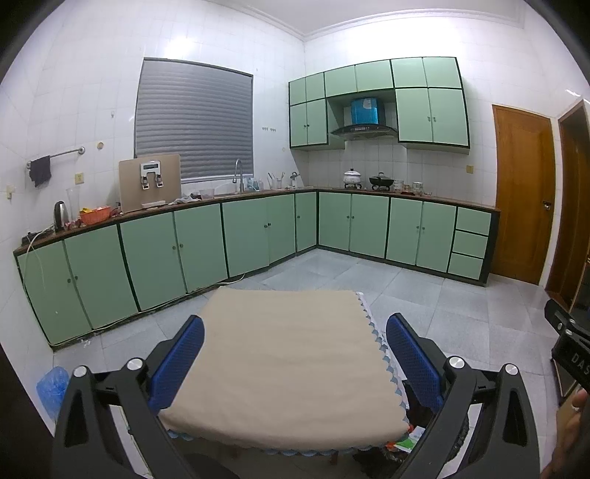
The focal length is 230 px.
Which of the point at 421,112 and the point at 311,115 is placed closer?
the point at 421,112

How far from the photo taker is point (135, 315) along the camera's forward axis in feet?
4.427

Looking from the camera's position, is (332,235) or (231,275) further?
(332,235)

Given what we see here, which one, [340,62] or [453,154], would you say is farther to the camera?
[340,62]

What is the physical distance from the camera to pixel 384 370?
0.445 metres

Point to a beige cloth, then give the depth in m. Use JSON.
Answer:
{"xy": [291, 354], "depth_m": 0.523}

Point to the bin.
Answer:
(391, 453)

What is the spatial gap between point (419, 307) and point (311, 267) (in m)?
1.172

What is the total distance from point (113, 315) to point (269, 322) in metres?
1.375

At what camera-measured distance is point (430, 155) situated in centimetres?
213.6

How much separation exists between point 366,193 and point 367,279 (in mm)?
949

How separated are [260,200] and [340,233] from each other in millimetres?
1084

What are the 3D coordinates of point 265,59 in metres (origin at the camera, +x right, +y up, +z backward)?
(-0.402, 2.594, -2.219)

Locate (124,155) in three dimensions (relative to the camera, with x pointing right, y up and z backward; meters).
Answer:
(-1.498, 0.839, -1.424)

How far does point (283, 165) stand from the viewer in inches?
115.08

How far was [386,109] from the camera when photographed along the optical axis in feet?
7.473

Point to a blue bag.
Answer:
(52,387)

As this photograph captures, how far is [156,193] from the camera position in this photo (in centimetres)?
151.7

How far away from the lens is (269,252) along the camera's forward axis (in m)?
2.302

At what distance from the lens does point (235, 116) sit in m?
2.197
